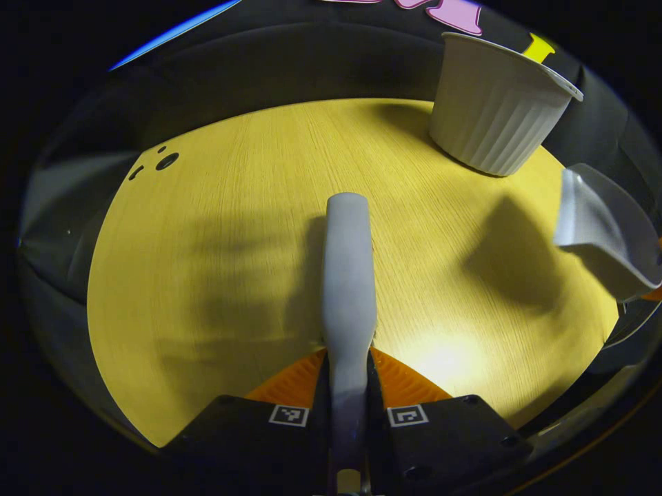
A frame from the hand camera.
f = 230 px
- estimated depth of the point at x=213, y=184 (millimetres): 255
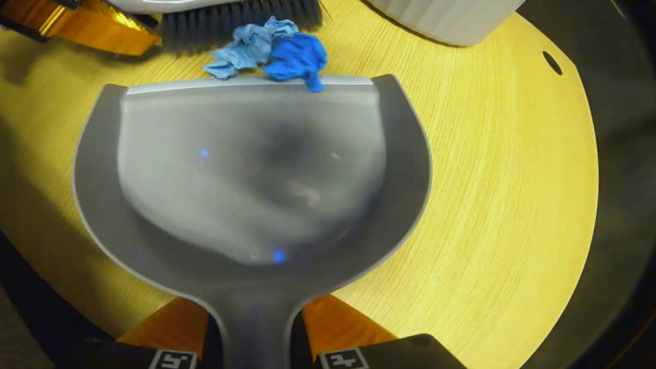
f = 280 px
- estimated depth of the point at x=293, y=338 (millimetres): 93
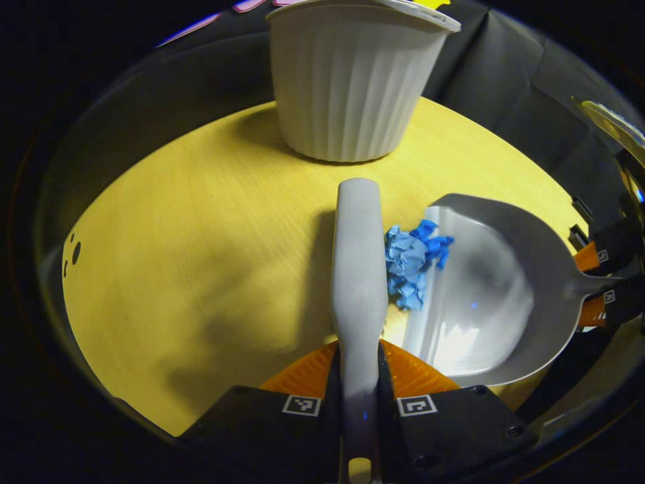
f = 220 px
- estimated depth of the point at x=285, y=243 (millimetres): 204
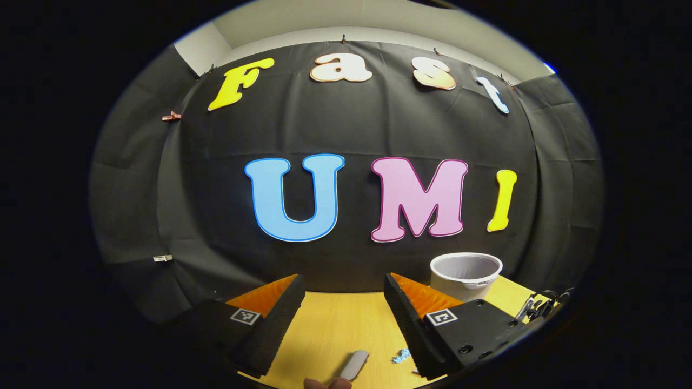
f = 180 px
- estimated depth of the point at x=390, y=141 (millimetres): 487
